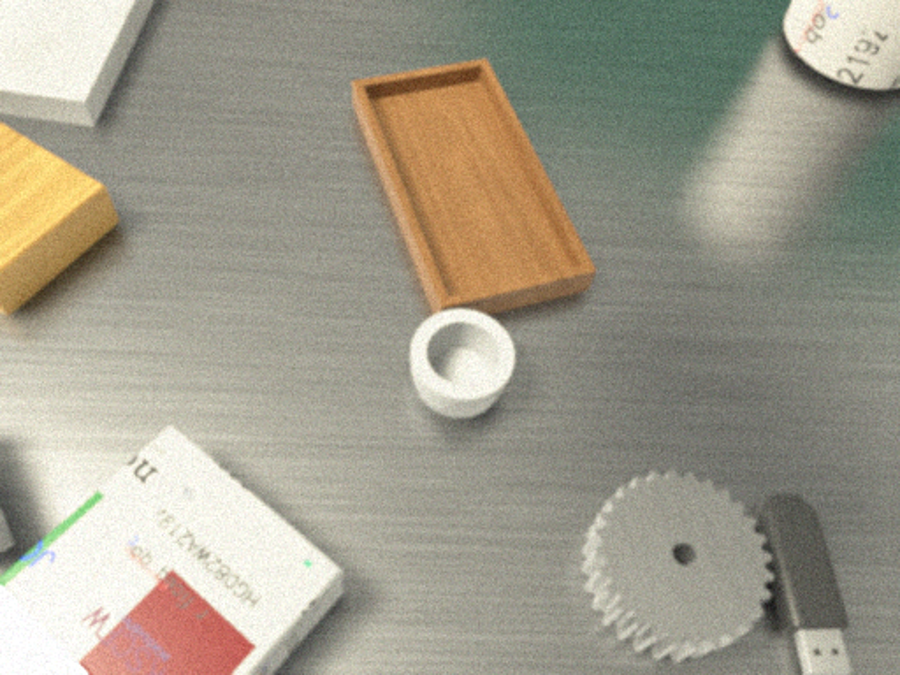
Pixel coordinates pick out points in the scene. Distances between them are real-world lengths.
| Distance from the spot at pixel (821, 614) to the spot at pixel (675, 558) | 4.2 cm |
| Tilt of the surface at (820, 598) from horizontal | 0 degrees |
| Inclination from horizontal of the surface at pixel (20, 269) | 89 degrees |
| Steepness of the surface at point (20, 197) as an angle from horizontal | 0 degrees |
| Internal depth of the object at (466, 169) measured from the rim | 0.8 cm |
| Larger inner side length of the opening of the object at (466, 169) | 10.6 cm |
